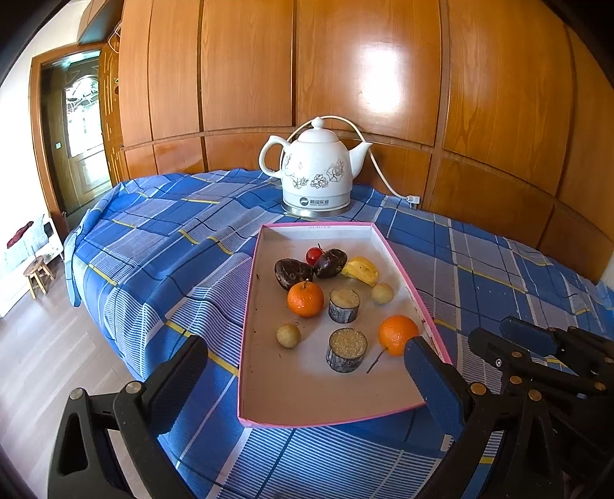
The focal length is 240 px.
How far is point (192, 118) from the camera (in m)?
0.67
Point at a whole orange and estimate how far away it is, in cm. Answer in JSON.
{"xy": [397, 329], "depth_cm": 19.8}
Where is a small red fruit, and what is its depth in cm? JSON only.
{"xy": [312, 257], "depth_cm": 31.7}
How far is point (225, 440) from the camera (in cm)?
16.0
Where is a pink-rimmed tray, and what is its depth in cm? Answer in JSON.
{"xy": [286, 389], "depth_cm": 18.9}
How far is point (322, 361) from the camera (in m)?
0.21
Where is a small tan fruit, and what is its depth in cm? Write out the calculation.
Pixel: (288, 335)
Edges: (280, 326), (297, 344)
Apparent size = sqrt((297 - 280)**2 + (344 - 326)**2) = 25 px
Real size ~ 2.4 cm
Distance = focal length * real size / apparent size = 240 * 2.4 / 25 = 23.0 cm
